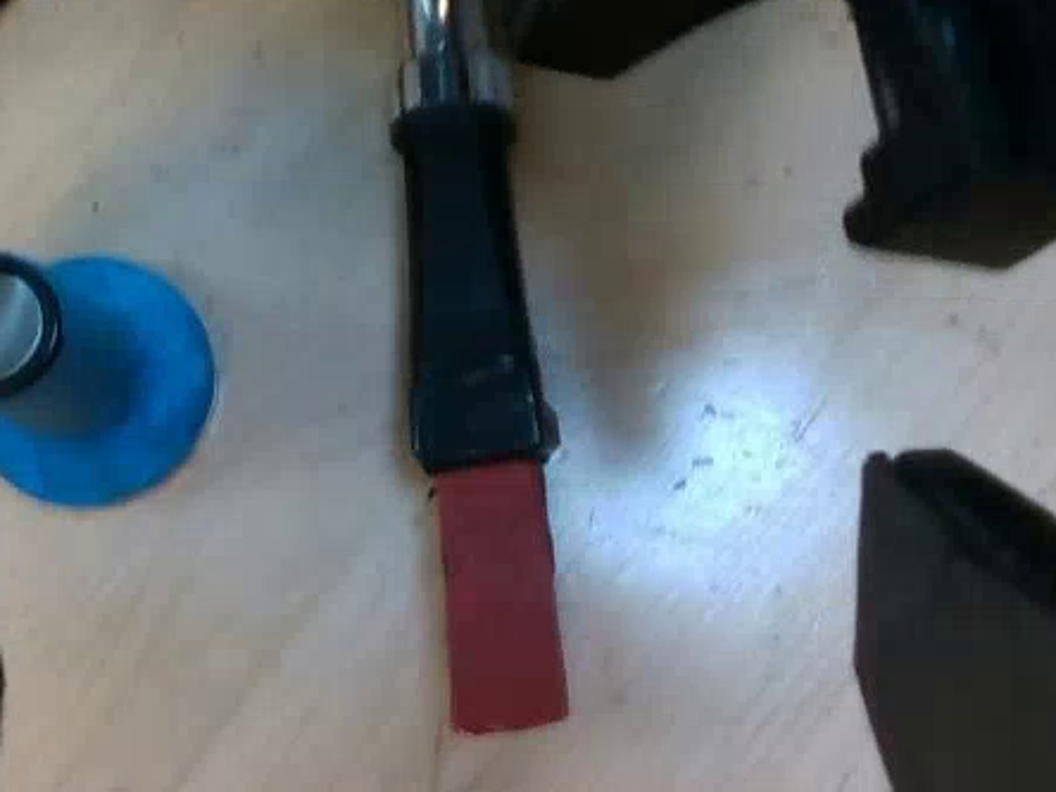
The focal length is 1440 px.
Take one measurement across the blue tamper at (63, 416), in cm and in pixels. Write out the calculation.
Real size ≈ 4.9 cm
Endpoints: (62, 505), (67, 257)
Size in pixels = sqrt((67 - 62)^2 + (505 - 257)^2) = 248 px
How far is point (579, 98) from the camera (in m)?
0.304
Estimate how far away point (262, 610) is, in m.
0.285
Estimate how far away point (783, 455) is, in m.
0.286
